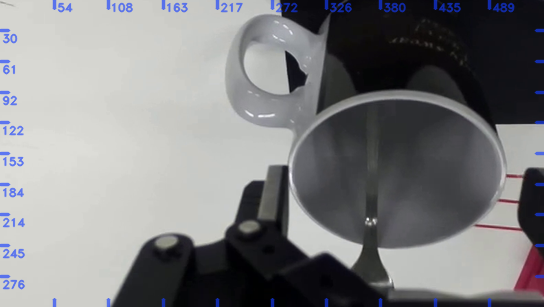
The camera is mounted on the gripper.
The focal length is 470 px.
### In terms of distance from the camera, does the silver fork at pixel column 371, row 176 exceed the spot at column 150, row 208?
no

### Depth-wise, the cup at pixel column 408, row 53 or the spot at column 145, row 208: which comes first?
cup at pixel column 408, row 53

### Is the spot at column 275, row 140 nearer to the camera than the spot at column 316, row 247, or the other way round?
spot at column 275, row 140

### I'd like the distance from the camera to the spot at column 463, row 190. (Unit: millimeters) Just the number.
201

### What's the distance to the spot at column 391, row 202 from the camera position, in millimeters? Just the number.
224

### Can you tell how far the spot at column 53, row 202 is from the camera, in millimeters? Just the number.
391

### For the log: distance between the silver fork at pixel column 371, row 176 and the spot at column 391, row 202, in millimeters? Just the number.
16

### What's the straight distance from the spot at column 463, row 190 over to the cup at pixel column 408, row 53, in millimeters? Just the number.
66

